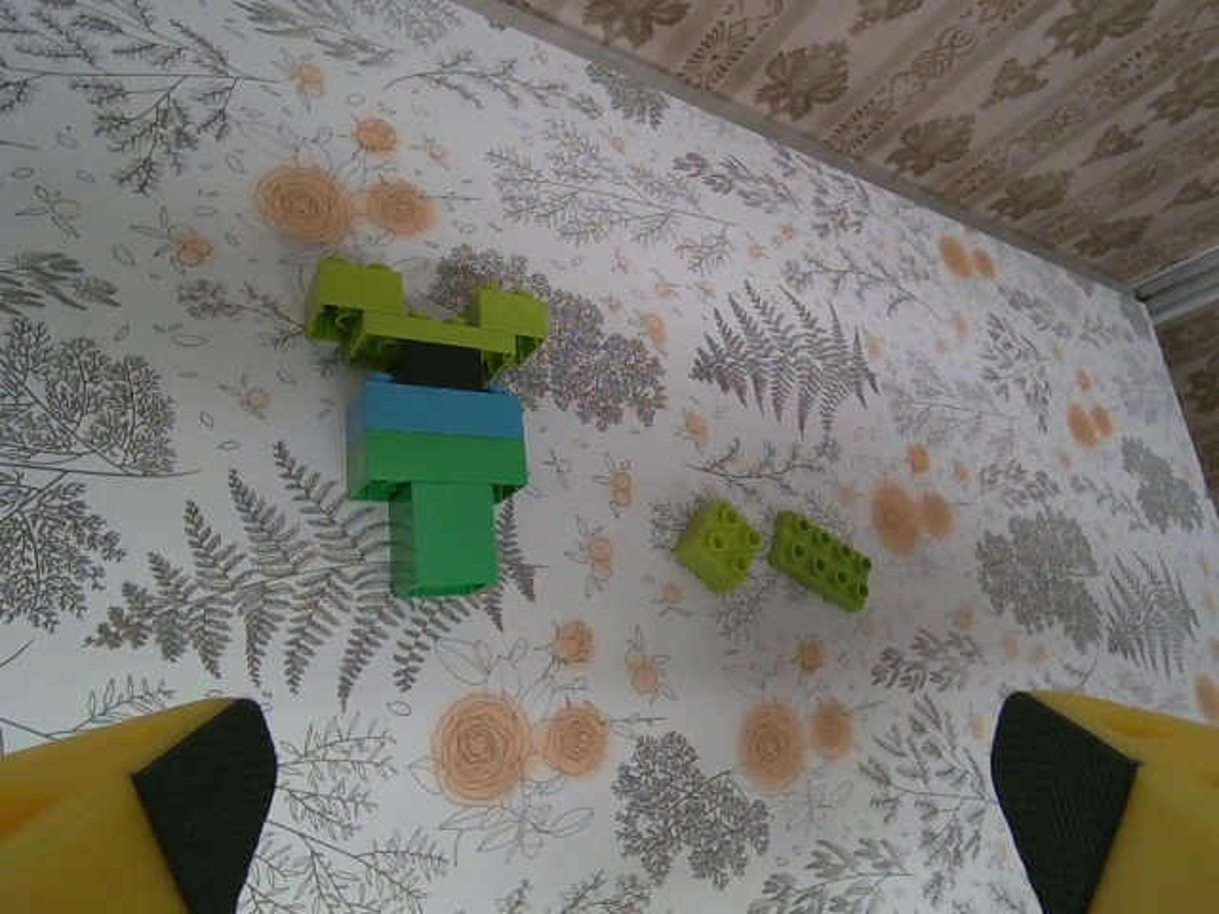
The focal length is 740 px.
Operator: To get the green block at pixel [717, 547] sliding toward the green brick at pixel [442, 522], which side of it do I hit, right or left, camera view?
Robot: right
Operator: In Hebrew reading order, which of the green block at pixel [717, 547] or the green brick at pixel [442, 522] would be read last?
Robot: the green brick
